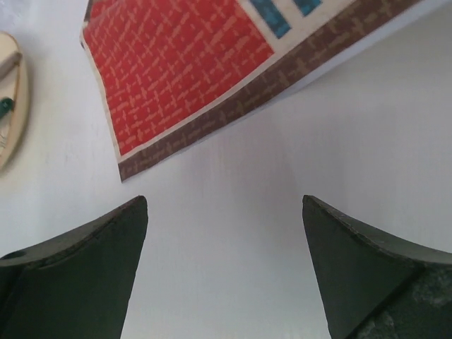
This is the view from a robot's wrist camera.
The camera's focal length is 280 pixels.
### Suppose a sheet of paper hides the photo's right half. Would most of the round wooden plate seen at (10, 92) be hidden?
No.

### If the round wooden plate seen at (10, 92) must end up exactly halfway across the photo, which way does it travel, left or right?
Right.

